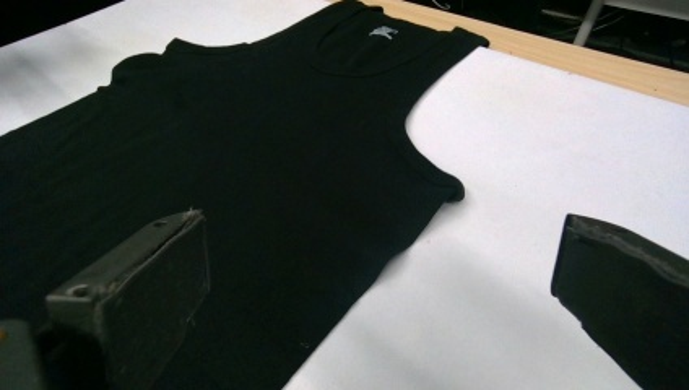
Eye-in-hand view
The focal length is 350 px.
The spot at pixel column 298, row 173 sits 27.6 cm from the camera.
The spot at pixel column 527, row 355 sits 18.3 cm from the camera.
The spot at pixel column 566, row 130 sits 28.7 cm from the camera.
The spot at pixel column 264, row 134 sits 30.9 cm from the camera.
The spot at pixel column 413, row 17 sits 48.0 cm from the camera.
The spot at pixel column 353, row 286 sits 21.4 cm from the camera.
